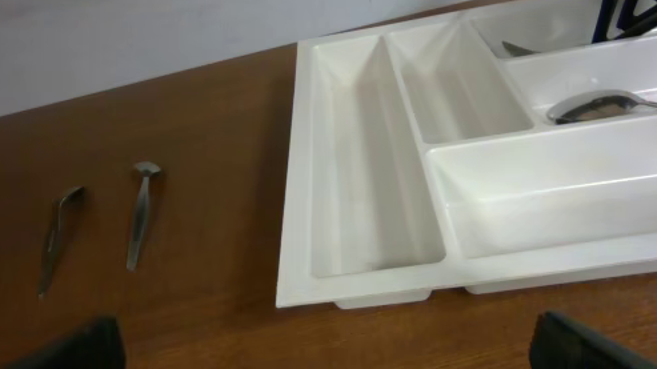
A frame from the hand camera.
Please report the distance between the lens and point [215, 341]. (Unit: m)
The depth is 0.268m.
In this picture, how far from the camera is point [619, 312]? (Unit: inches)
9.2in.
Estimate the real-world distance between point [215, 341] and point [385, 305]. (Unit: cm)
Somewhere around 10.8cm.
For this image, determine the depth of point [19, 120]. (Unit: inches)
Approximately 22.2in.
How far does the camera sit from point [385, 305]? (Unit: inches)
10.4in, roughly.
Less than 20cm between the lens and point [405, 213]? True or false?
False
